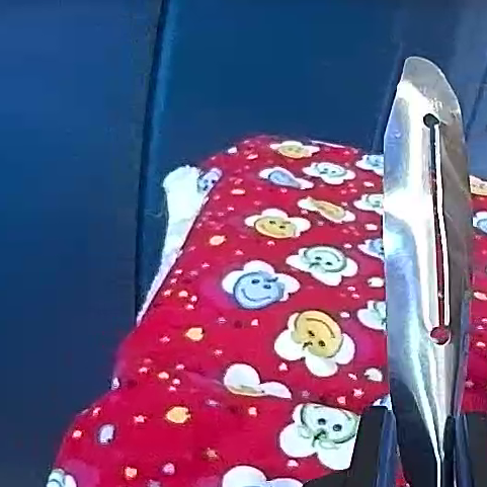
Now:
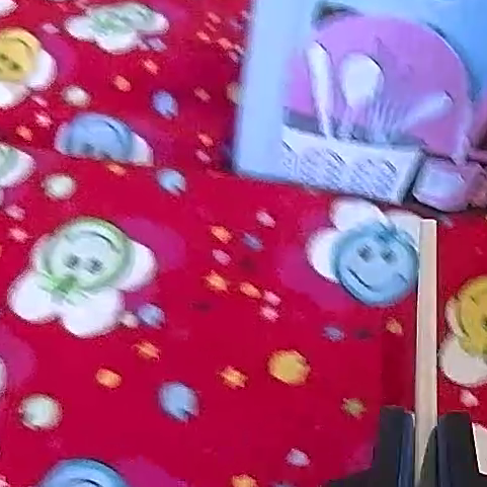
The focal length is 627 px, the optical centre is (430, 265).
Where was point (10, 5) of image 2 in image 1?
[295, 284]
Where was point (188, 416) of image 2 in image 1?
out of view
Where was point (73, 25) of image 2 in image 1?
[362, 315]
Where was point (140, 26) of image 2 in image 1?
hidden
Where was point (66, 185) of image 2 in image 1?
hidden
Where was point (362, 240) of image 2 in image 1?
out of view
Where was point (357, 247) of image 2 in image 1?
out of view
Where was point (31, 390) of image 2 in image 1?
out of view
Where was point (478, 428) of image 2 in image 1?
out of view
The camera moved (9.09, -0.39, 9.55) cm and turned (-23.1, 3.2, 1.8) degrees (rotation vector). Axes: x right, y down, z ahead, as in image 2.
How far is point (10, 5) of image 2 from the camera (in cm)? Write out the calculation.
Same point in image 1: (295, 284)
Lens distortion: too large to triangulate
Depth ≈ 20.9 cm
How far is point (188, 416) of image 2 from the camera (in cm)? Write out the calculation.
Same point in image 1: out of view, so can't triangulate
Depth ≈ 14.2 cm
